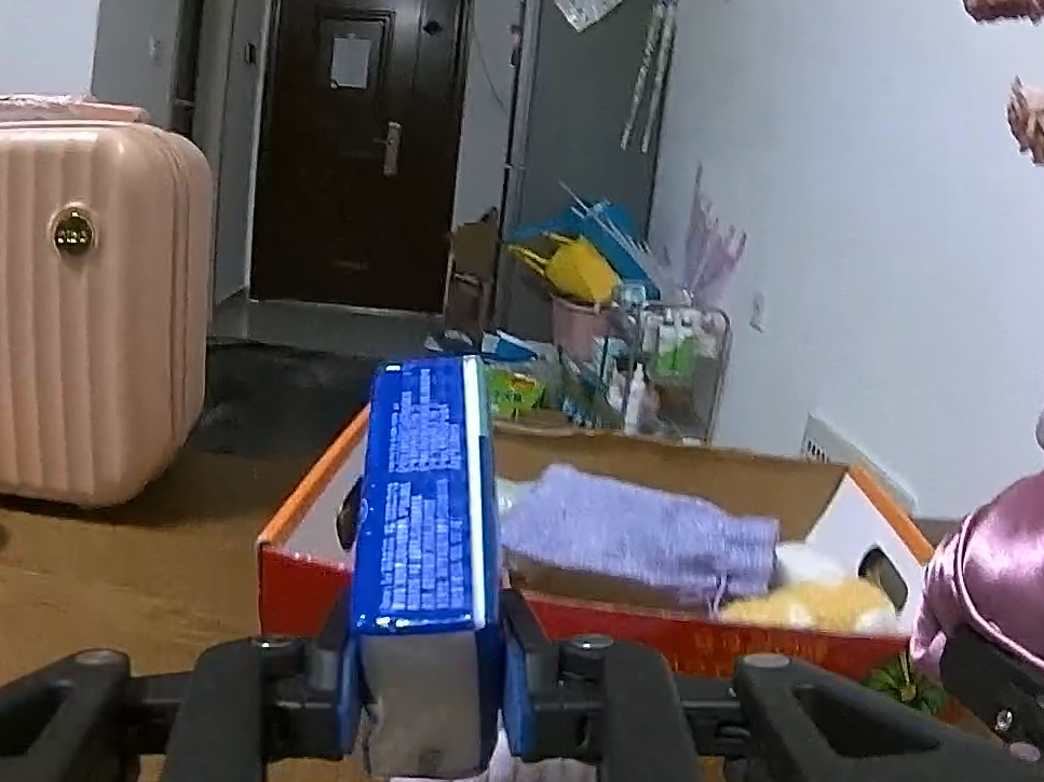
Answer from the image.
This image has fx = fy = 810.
How do the box at column 837, row 507 and the lilac towel at column 681, row 546 compare, which is closer to the camera? Answer: The lilac towel
Need depth of the tissue pack at column 423, row 594 from the camera. Answer: 0.124 m
Not the length, the width: how wide is the tissue pack at column 423, row 594? Answer: 0.023 m
What's the length of the vector from the tissue pack at column 423, row 594 to the box at column 837, row 507? Answer: 0.465 m
